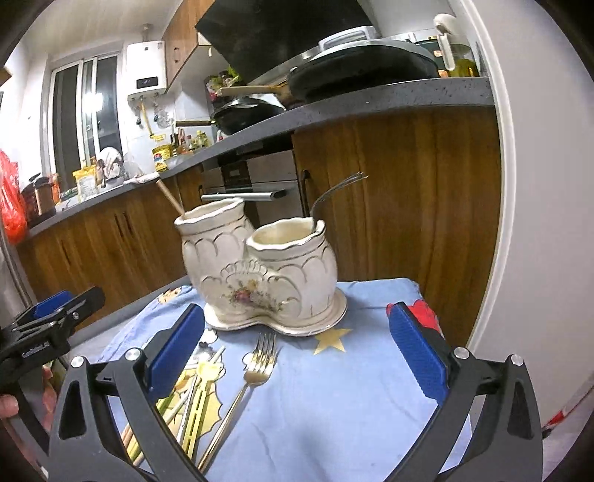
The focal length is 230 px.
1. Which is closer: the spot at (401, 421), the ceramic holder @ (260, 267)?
the spot at (401, 421)
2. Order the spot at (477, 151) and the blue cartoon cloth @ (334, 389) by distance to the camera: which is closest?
the blue cartoon cloth @ (334, 389)
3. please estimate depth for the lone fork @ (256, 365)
21.5 cm
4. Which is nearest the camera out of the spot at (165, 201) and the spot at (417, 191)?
the spot at (417, 191)
